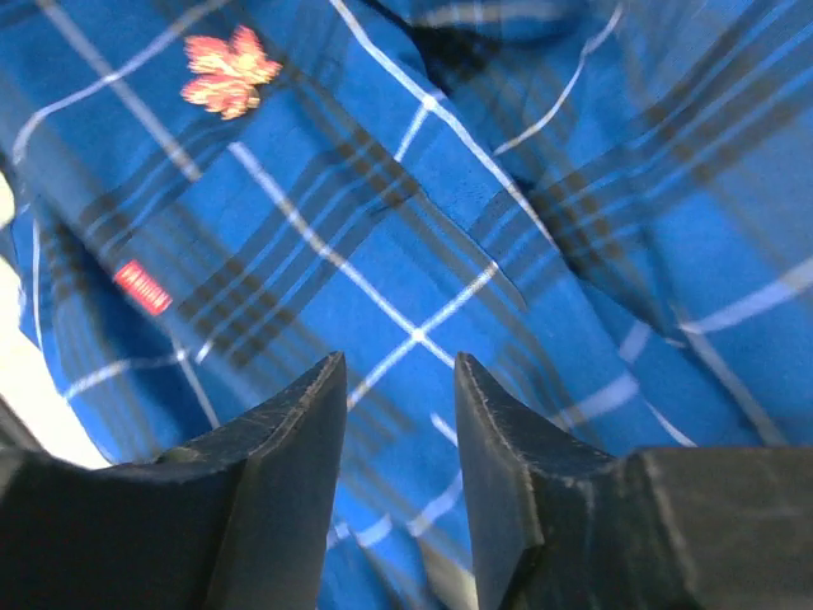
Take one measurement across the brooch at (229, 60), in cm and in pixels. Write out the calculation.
Real span ≈ 4.2 cm
Endpoints: (206, 110), (245, 28)
Span in the image = √((245 - 206)² + (110 - 28)²) = 91 px
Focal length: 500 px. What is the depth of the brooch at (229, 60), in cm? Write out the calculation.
Distance = focal length × real span / span in the image = 500 × 4.2 / 91 = 23.1 cm
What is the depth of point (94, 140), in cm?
22.9
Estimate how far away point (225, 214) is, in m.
0.23
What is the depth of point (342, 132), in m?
0.21
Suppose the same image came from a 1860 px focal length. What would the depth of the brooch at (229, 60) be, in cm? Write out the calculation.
Distance = focal length × real span / span in the image = 1860 × 4.2 / 91 = 85.8 cm
